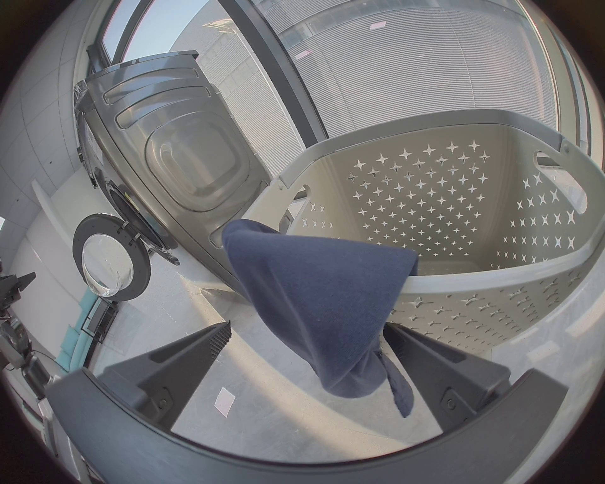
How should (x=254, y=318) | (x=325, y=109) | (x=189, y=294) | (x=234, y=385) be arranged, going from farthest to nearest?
(x=189, y=294)
(x=325, y=109)
(x=254, y=318)
(x=234, y=385)

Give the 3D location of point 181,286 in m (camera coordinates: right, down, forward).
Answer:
(-0.830, 0.308, 0.938)

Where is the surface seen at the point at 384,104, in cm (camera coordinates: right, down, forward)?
(37.2, -62.1, 55.9)

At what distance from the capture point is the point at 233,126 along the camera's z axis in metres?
0.441

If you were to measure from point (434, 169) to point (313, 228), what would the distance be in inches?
9.12

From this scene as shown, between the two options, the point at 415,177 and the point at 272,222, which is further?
the point at 415,177

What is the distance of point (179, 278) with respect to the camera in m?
1.051

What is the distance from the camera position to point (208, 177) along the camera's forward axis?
379 mm

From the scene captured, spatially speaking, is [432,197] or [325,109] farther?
[325,109]

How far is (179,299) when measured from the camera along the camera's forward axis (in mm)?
834

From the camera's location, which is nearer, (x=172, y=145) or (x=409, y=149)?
(x=409, y=149)

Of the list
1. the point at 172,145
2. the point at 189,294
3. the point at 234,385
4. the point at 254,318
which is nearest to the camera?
the point at 172,145

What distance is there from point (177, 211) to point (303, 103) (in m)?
0.663

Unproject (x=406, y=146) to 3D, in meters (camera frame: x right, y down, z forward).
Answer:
(0.166, -0.150, 0.211)

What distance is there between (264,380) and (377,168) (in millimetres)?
551

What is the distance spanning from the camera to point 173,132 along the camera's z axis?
0.938 feet

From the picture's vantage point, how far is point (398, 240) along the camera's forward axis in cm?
34.7

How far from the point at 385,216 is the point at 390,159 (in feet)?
0.391

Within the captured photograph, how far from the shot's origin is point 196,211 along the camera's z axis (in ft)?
1.155

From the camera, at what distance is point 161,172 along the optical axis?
27.6 cm

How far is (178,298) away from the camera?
2.789 feet

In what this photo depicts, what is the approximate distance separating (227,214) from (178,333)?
0.693 meters

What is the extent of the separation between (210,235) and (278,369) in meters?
0.388
